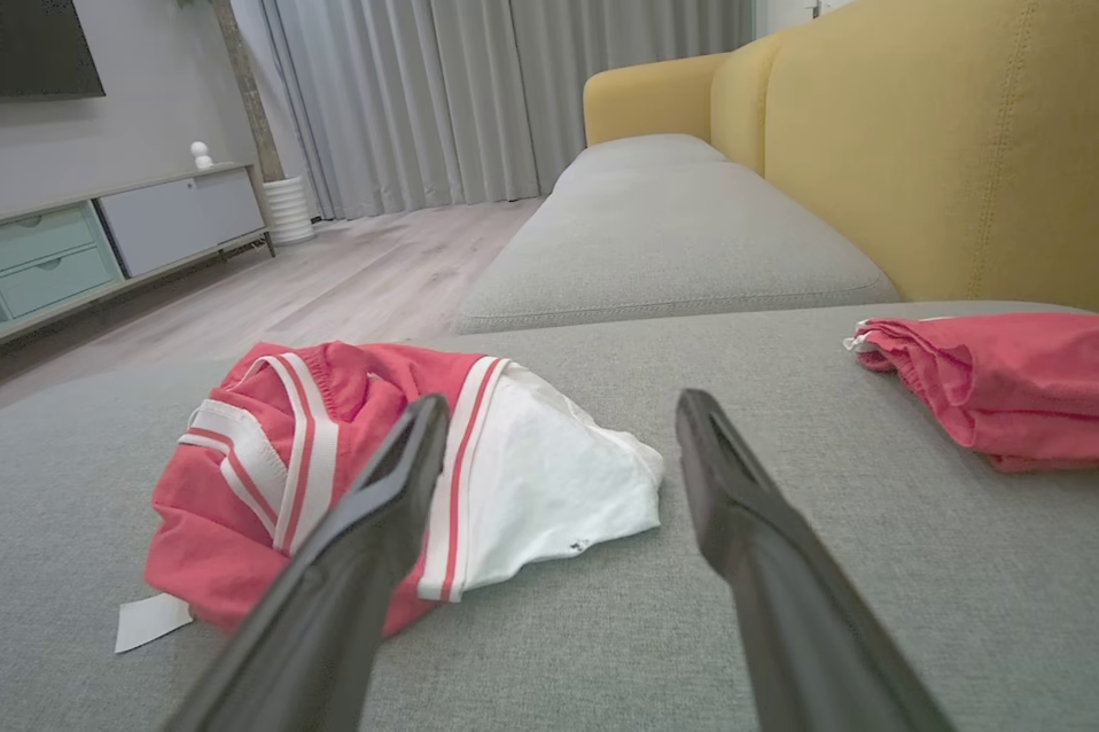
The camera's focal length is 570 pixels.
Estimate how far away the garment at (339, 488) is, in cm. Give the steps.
True size ~ 22.2 cm
Endpoints: (158, 483), (656, 497)
Apparent size = sqrt((656 - 158)**2 + (497 - 483)**2) = 498 px
Depth = focal length * true size / apparent size = 570 * 22.2 / 498 = 25.4 cm
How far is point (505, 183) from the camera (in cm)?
370.6
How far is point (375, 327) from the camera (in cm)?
173.0
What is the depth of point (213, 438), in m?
0.260
